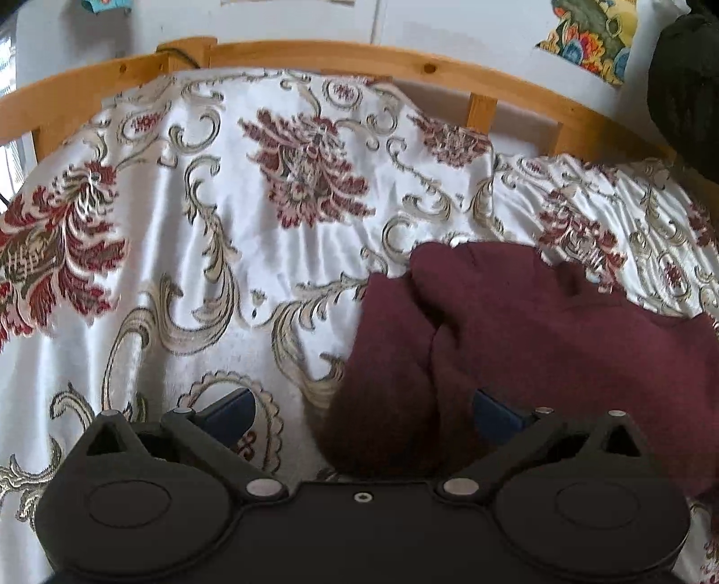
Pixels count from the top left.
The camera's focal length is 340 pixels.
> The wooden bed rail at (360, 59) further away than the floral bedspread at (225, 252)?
yes
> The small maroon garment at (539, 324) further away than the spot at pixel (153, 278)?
yes
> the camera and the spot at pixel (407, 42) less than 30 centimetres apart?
no
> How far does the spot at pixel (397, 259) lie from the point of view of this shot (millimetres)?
311 millimetres
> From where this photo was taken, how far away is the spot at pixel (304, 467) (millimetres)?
154 millimetres
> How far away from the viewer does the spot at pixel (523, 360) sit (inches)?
8.4 inches
